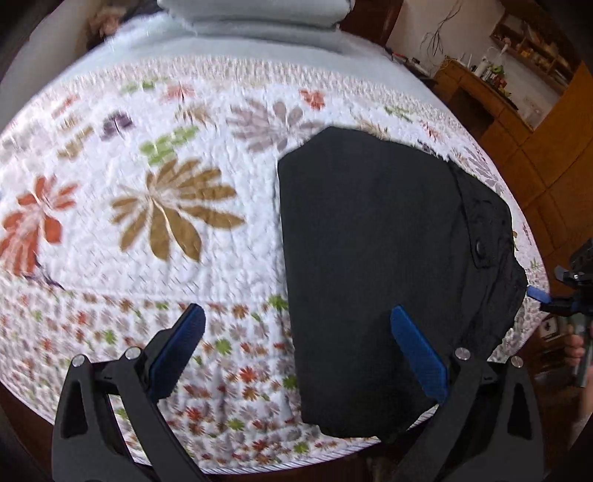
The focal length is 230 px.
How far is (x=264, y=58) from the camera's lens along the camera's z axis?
1.510 feet

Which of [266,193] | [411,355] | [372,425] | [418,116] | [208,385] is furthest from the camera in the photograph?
[418,116]

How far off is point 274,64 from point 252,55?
0.292ft

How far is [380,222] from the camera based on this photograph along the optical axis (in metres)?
0.148

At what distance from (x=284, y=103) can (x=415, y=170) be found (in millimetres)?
290

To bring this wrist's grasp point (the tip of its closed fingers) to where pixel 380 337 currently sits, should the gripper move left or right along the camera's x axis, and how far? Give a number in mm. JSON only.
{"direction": "right", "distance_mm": 47}

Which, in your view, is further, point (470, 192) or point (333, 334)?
point (470, 192)

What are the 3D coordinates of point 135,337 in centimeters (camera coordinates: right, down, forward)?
(-12.6, 7.0, 12.8)

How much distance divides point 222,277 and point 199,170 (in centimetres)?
12.6

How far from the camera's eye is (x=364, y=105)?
0.417 meters

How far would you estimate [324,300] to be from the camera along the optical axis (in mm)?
140

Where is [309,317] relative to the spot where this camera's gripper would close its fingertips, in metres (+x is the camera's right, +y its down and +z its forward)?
(0.006, 0.012, 0.011)

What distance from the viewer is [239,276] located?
0.177m

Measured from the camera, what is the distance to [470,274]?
0.477 feet

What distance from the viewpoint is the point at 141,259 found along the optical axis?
6.11 inches

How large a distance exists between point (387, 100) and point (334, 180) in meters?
0.497

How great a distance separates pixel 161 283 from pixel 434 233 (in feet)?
0.700

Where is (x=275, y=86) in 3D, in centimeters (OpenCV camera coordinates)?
(-5.0, -32.2, 37.8)

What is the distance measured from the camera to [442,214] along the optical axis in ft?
0.509

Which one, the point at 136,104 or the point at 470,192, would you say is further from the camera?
the point at 136,104

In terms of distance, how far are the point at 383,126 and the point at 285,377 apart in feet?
1.453

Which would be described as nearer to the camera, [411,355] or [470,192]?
[411,355]

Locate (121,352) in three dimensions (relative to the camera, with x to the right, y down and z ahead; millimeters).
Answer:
(-137, 82, 118)

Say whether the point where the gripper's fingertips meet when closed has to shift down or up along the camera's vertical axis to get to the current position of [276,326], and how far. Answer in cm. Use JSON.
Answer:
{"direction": "down", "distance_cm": 2.8}

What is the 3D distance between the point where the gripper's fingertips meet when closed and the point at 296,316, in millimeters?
24

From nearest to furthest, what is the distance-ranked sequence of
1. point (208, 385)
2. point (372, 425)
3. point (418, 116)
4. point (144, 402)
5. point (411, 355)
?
point (144, 402) → point (411, 355) → point (372, 425) → point (208, 385) → point (418, 116)

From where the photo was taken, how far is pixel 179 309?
15.0cm
